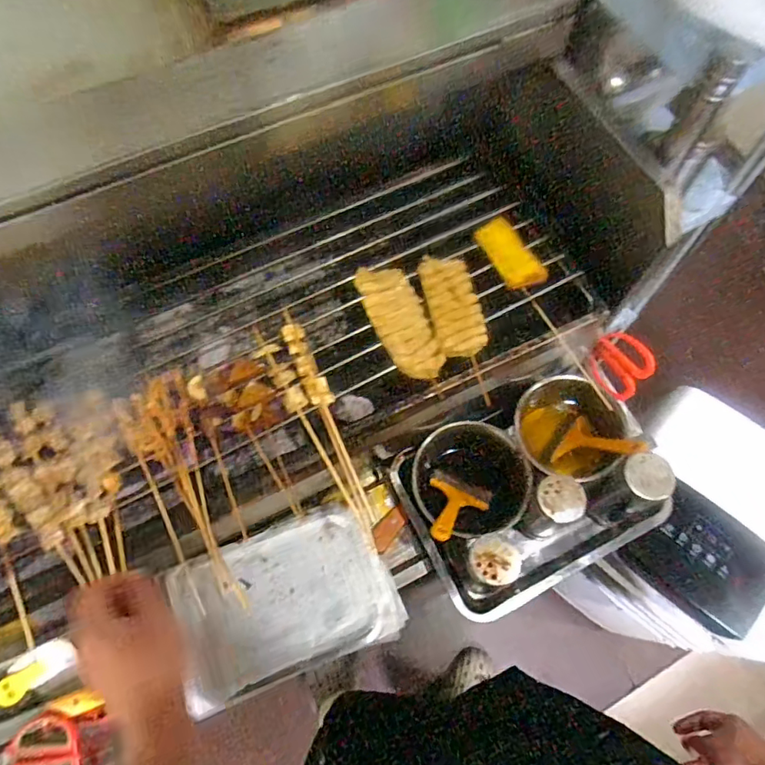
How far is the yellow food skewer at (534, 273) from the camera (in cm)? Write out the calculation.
Edge pixels: (474, 233), (610, 402)
Physical size ≈ 27.7 cm
Size in the image = √((610 − 474)² + (402 − 233)²) = 217 px
Focal length ≈ 530 px
Distance from the camera = focal length × physical size / size in the image = 530 × 27.7 / 217 = 67.7 cm
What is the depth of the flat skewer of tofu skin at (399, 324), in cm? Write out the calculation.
Edge pixels: (377, 270), (426, 380)
Physical size ≈ 15.3 cm
Size in the image = √((426 − 377)² + (380 − 270)²) = 120 px
Distance from the camera = focal length × physical size / size in the image = 530 × 15.3 / 120 = 67.6 cm
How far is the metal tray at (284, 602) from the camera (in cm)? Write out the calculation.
Edge pixels: (186, 687), (401, 597)
Physical size ≈ 31.7 cm
Size in the image = √((401 − 186)² + (687 − 597)²) = 233 px
Distance from the camera = focal length × physical size / size in the image = 530 × 31.7 / 233 = 72.1 cm
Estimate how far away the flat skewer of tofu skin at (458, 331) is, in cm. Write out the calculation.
Edge pixels: (437, 258), (487, 405)
Physical size ≈ 19.5 cm
Size in the image = √((487 − 437)² + (405 − 258)²) = 155 px
Distance from the camera = focal length × physical size / size in the image = 530 × 19.5 / 155 = 66.7 cm
